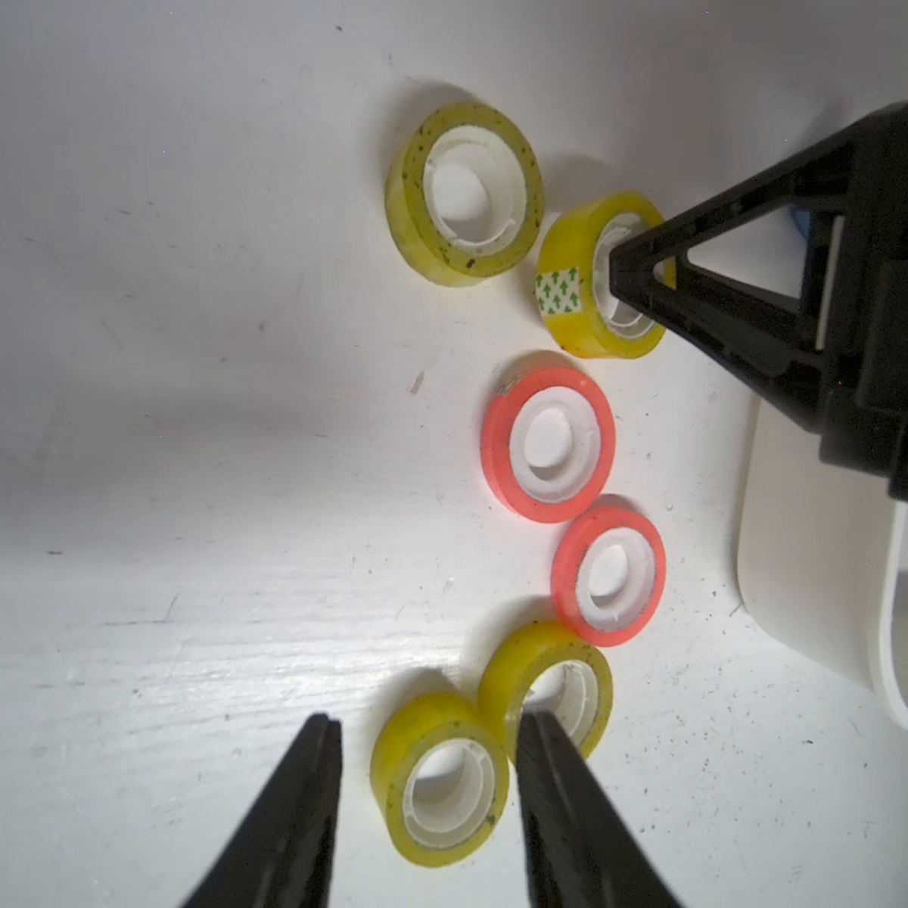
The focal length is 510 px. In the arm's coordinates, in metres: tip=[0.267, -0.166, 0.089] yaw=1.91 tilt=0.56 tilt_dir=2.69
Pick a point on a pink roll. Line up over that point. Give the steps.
Pink roll: at (496, 446)
Where the gripper would land: (338, 593)
Gap right in the image: about 0.054 m
Gap up in the image: about 0.044 m
Image right, in the arm's axes = (cos(yaw), sin(yaw)) = (cos(1.91), sin(1.91)) = (-0.333, 0.943)
Image up, in the arm's axes = (-sin(yaw), cos(yaw)) = (-0.943, -0.333)
Move = gap right * image right + gap up * image up = 0.054 * (-0.333, 0.943) + 0.044 * (-0.943, -0.333) = (-0.059, 0.036) m
New position = tip + move = (0.267, -0.166) + (-0.059, 0.036) = (0.208, -0.130) m
Distance to move = sqrt((-0.059)^2 + 0.036^2) = 0.069 m
Lined up already (within 0.02 m)? 0.069 >= 0.02, so no
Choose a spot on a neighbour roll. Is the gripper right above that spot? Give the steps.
Neighbour roll: at (500, 676)
Where the gripper would land: (338, 593)
Gap right in the image: about 0.056 m
Gap up in the image: about -0.034 m
Image right, in the arm's axes = (cos(yaw), sin(yaw)) = (cos(1.91), sin(1.91)) = (-0.333, 0.943)
Image up, in the arm's axes = (-sin(yaw), cos(yaw)) = (-0.943, -0.333)
Move = gap right * image right + gap up * image up = 0.056 * (-0.333, 0.943) + (-0.034) * (-0.943, -0.333) = (0.013, 0.064) m
New position = tip + move = (0.267, -0.166) + (0.013, 0.064) = (0.280, -0.102) m
Distance to move = sqrt(0.013^2 + 0.064^2) = 0.065 m
Lined up (within 0.02 m)? 0.065 >= 0.02, so no
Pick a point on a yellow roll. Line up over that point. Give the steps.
Yellow roll: at (399, 754)
Where the gripper would land: (338, 593)
Gap right in the image: about 0.017 m
Gap up in the image: about -0.048 m
Image right, in the arm's axes = (cos(yaw), sin(yaw)) = (cos(1.91), sin(1.91)) = (-0.333, 0.943)
Image up, in the arm's axes = (-sin(yaw), cos(yaw)) = (-0.943, -0.333)
Move = gap right * image right + gap up * image up = 0.017 * (-0.333, 0.943) + (-0.048) * (-0.943, -0.333) = (0.040, 0.032) m
New position = tip + move = (0.267, -0.166) + (0.040, 0.032) = (0.307, -0.134) m
Distance to move = sqrt(0.040^2 + 0.032^2) = 0.051 m
Lined up already (within 0.02 m)? 0.051 >= 0.02, so no
